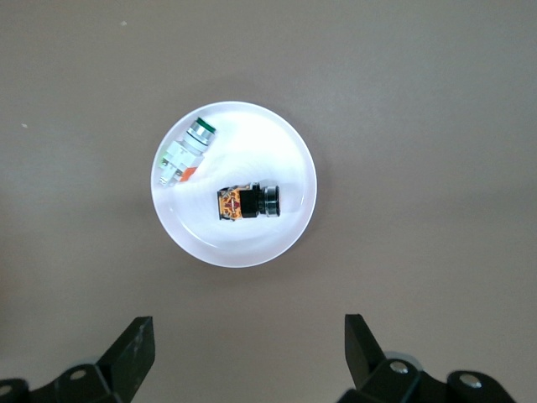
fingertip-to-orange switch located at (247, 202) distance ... 19.4 cm
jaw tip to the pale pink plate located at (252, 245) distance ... 22.0 cm
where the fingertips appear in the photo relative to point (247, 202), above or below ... below
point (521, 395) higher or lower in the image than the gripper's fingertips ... lower
